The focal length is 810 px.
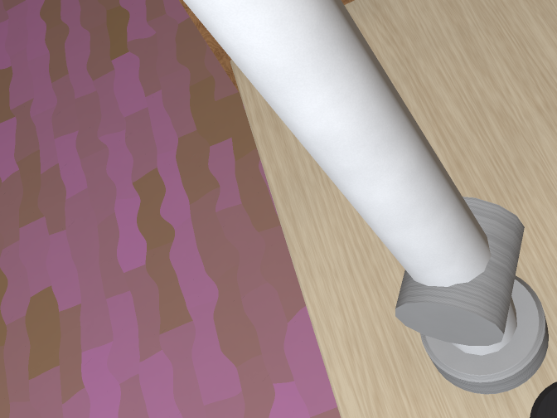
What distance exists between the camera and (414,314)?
1.650 ft

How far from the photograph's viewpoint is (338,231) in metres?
0.703

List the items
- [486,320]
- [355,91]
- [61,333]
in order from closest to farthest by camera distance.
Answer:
[355,91]
[486,320]
[61,333]

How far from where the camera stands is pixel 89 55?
6.647 feet

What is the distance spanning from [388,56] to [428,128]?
0.098 metres

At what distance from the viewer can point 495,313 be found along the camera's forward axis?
0.478 metres

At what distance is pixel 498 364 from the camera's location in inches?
22.16

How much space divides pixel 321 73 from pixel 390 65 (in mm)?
457

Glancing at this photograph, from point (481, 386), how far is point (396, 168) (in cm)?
24.9

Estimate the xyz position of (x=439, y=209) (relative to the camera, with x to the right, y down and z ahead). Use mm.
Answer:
(84, 0, 426)

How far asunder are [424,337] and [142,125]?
1.342 metres

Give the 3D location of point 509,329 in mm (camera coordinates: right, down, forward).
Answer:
(158, 82, 556)

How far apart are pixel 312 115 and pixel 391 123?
0.143 ft

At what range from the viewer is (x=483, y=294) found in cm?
47.7

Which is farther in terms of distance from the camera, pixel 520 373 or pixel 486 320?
pixel 520 373

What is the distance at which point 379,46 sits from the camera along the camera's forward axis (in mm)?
790

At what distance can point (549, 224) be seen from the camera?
0.638 meters

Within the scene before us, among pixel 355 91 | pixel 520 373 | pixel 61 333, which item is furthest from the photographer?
pixel 61 333

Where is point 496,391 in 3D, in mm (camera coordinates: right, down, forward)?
(155, 130, 580)

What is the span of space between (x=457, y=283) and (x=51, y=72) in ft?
5.760

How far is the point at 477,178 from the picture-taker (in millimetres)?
680

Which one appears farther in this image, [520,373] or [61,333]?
[61,333]
